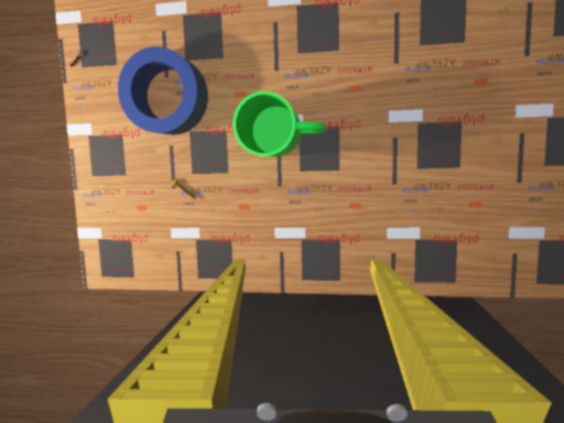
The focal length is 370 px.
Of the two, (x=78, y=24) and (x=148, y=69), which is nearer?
(x=148, y=69)

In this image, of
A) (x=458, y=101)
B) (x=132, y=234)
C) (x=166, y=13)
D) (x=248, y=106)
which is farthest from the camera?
(x=132, y=234)

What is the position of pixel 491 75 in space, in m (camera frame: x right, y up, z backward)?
(0.280, 0.182, -0.491)

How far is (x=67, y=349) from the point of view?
142.1cm

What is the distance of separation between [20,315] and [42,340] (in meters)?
0.130

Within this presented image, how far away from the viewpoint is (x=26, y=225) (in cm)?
137.0

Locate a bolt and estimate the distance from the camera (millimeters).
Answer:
(183, 188), 560 millimeters

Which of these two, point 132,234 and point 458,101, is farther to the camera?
point 132,234

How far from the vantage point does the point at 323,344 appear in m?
0.826

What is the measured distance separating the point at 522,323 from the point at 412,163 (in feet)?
3.240

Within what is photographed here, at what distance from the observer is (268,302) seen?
1.081 metres

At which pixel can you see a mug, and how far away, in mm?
[270, 125], 534 mm

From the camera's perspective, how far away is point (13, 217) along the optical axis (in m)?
1.373

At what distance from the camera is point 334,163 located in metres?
0.533

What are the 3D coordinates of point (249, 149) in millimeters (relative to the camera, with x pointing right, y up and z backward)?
(-39, 75, -443)

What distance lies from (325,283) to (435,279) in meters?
0.160

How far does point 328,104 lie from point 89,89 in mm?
367

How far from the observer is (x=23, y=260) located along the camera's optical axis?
4.568 feet

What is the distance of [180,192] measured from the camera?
0.570m
